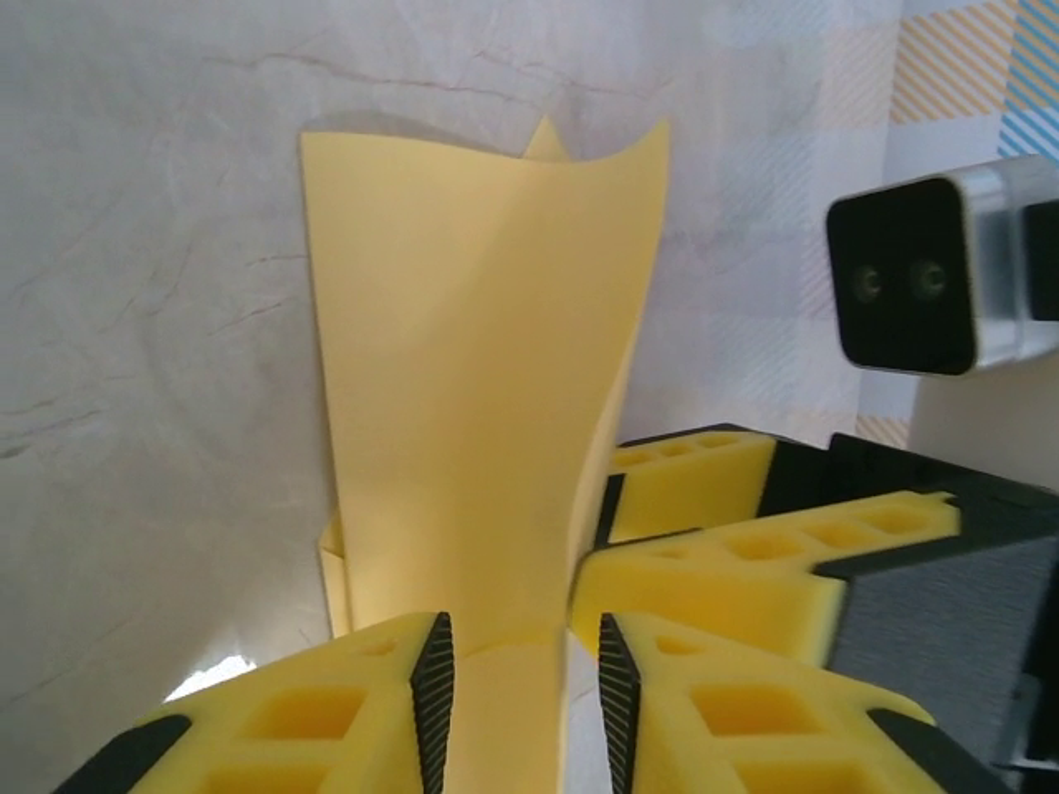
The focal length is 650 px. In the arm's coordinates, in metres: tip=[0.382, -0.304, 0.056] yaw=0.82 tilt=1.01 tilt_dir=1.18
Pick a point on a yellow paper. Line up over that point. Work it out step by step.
Yellow paper: pixel (480, 280)
Going straight down, the gripper lands at: (360, 589)
Offset right in the image: about 0.031 m
Offset up in the image: about 0.052 m
Image right, in the arm's axes = (cos(yaw), sin(yaw)) = (cos(0.82), sin(0.82)) = (0.682, 0.731)
Image up, in the arm's axes = (-sin(yaw), cos(yaw)) = (-0.731, 0.682)
Move = offset right * image right + offset up * image up = 0.031 * (0.682, 0.731) + 0.052 * (-0.731, 0.682) = (-0.017, 0.058) m
New position = tip + move = (0.382, -0.304) + (-0.017, 0.058) = (0.365, -0.246) m
Distance to move = sqrt((-0.017)^2 + 0.058^2) = 0.060 m
Lined up before the move (within 0.02 m)? 0.060 >= 0.02, so no
